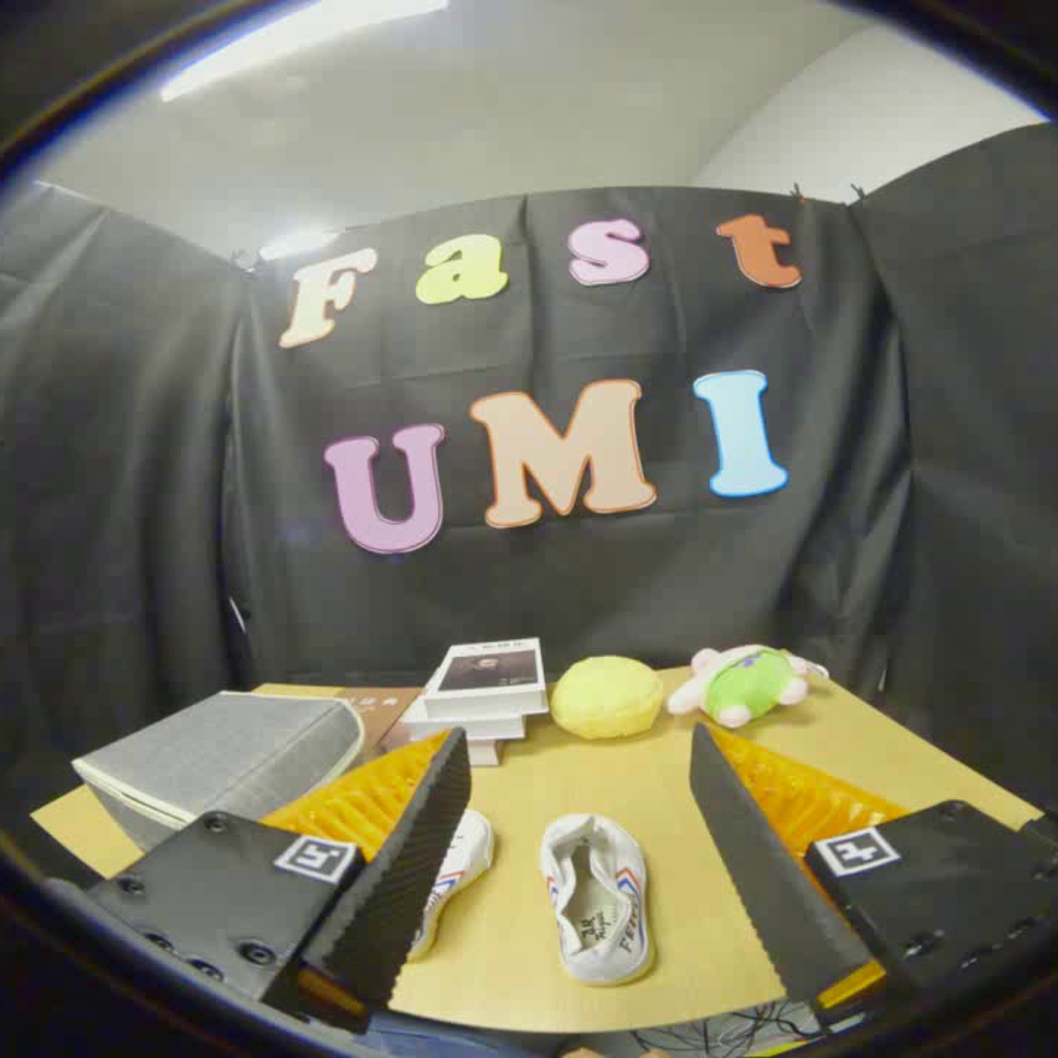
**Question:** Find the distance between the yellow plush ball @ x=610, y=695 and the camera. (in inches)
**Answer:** 26in.

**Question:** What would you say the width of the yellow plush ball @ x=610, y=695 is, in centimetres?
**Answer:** 16cm.

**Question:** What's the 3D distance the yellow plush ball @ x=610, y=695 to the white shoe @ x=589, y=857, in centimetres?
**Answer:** 32cm.

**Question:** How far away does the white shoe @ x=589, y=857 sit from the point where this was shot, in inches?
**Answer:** 14in.

